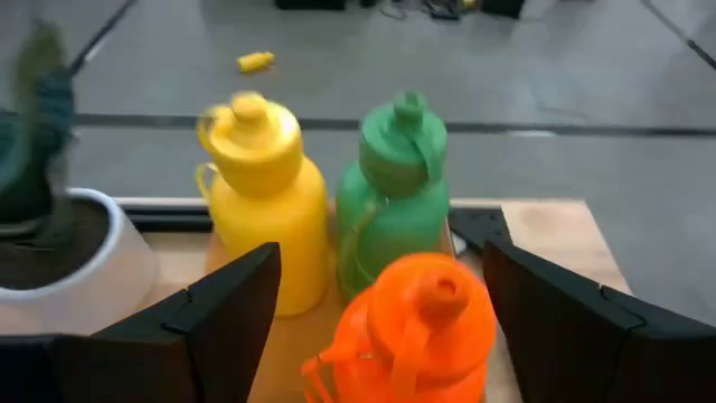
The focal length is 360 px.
For the point at <36, 234> and the orange bottle at <420, 325>, which is farther from the camera? Format: JSON

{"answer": "point at <36, 234>"}

How far from the camera would you say the point at <185, 317> is? [inches] Format: JSON

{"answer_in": 2.5}

Depth reading at the point at <278, 30>? [inches] Format: JSON

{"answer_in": 89.6}

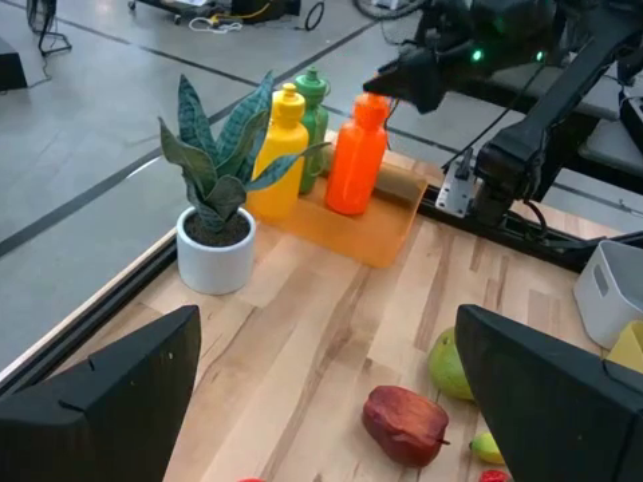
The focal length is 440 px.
For the point at <181, 457> and the point at <338, 303>, which is farther from the camera? Format: JSON

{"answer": "point at <338, 303>"}

How far from the camera would you say the red fruit at <405, 418> is? [inches] Format: JSON

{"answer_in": 15.5}

Depth reading at the point at <141, 146>? [inches] Format: JSON

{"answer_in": 91.1}

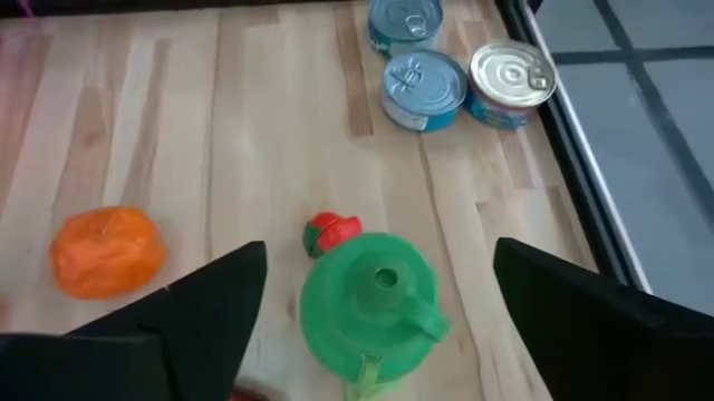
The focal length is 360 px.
For the point at <231, 37> and the bottle at <372, 294>, which is farther from the camera? Format: JSON

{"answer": "point at <231, 37>"}

How far from the camera would you say the point at <46, 106> is? [inches] Format: JSON

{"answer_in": 14.9}

Depth reading at the point at <586, 39>? [inches] Format: JSON

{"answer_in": 65.0}

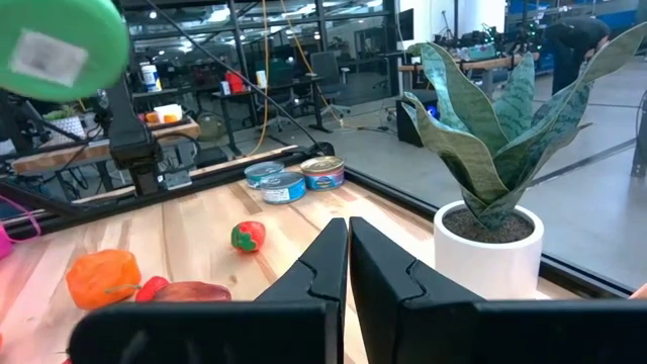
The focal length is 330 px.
For the orange pepper at <102, 275> and the strawberry at <248, 235>, which is farther from the camera? Format: JSON

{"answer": "strawberry"}

How far from the camera would you say the green bottle at <64, 47> is? [inches] Format: JSON

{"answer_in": 6.2}

Depth reading at the point at <454, 198>? [inches] Format: JSON

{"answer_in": 95.7}

